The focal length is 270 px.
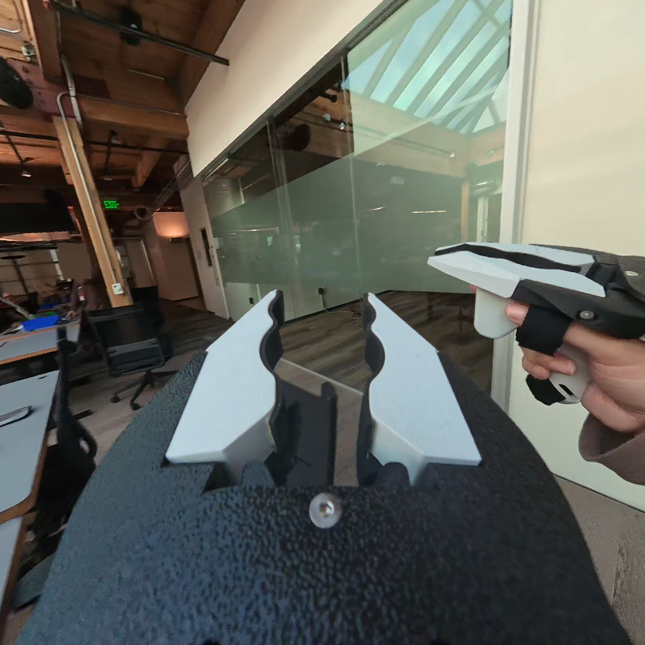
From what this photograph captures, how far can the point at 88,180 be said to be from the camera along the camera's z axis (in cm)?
301.8

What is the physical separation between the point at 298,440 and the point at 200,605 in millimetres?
321

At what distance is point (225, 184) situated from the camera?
3352 millimetres

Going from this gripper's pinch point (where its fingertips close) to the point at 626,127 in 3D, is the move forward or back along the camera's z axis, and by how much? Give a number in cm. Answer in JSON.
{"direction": "forward", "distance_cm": 80.4}

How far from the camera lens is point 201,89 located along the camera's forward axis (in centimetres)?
303.4

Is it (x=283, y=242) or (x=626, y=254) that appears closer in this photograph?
(x=626, y=254)

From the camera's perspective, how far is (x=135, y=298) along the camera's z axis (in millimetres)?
4160

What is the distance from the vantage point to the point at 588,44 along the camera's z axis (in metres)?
0.972

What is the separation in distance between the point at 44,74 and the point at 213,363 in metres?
4.389

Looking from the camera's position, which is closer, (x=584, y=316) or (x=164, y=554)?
(x=164, y=554)

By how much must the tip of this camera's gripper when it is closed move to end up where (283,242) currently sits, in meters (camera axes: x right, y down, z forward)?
(-0.393, -0.779, 2.541)

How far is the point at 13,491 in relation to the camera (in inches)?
26.48

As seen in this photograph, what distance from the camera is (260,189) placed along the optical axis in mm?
2791

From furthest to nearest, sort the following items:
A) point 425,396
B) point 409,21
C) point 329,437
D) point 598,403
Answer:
1. point 409,21
2. point 329,437
3. point 598,403
4. point 425,396

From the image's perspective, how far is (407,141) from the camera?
1.520 m

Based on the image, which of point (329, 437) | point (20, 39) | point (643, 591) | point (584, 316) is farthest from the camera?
point (20, 39)

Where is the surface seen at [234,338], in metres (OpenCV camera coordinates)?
(-0.032, 0.006, 0.099)

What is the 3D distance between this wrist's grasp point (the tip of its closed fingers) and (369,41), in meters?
2.148

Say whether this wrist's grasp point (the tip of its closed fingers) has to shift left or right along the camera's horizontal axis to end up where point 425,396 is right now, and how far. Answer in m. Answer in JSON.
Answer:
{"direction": "right", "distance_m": 0.029}

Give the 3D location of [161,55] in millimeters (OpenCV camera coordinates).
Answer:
(-1775, -2935, 2976)

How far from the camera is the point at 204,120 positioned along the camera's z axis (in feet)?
10.373

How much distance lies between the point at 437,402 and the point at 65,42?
14.738 ft

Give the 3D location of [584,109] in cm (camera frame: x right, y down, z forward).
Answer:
(98.6, -80.4, 101.9)

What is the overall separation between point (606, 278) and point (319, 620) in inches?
9.64

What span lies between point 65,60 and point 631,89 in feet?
14.112

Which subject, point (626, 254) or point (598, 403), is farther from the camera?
point (626, 254)

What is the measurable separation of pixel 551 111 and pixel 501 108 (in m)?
0.185
